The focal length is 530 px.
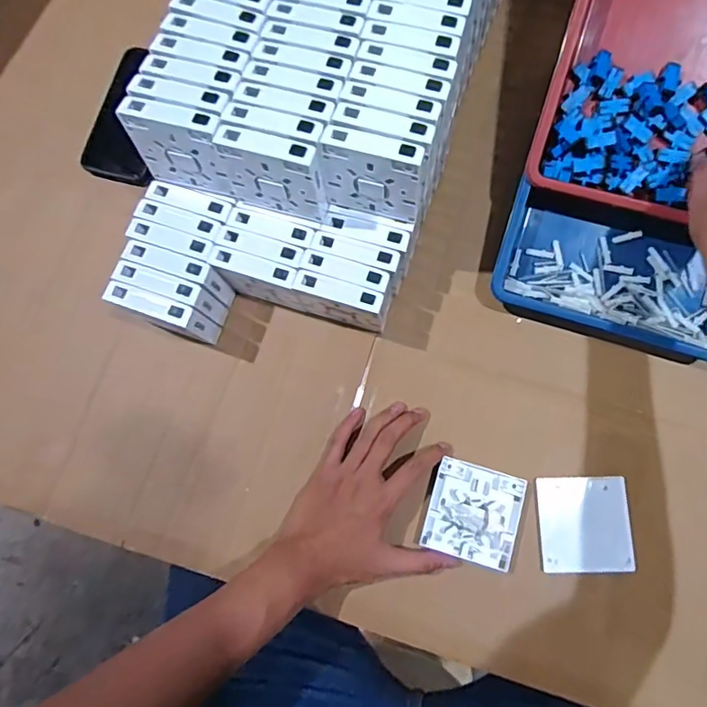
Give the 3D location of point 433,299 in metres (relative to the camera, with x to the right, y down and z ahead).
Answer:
(0.088, -0.059, 0.567)

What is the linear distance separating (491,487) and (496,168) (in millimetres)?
353

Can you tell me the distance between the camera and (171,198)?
531mm

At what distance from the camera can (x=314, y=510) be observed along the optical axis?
0.506 metres

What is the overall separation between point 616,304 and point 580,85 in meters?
0.227

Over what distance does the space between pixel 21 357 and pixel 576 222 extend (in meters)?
0.606

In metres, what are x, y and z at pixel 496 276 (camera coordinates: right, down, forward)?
(0.150, -0.081, 0.533)

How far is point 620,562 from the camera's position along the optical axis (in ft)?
1.618

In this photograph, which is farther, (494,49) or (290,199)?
(494,49)

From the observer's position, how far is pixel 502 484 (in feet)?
1.704

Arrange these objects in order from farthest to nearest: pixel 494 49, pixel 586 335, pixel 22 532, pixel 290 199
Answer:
pixel 22 532, pixel 494 49, pixel 586 335, pixel 290 199

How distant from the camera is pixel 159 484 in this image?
1.850 feet

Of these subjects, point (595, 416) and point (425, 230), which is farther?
point (425, 230)

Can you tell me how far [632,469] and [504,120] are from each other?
16.20 inches

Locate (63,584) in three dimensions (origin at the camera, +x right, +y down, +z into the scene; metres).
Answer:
(-0.634, 0.505, 1.259)

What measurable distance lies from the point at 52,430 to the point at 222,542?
0.687 feet

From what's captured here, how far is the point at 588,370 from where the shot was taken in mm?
530

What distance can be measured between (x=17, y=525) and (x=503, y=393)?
125.0cm

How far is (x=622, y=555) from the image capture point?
495 mm

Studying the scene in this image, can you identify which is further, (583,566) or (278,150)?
(583,566)

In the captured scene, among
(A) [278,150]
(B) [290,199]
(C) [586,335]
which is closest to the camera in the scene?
(A) [278,150]

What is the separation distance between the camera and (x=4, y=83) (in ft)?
2.149

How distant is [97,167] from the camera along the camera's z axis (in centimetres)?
63.2
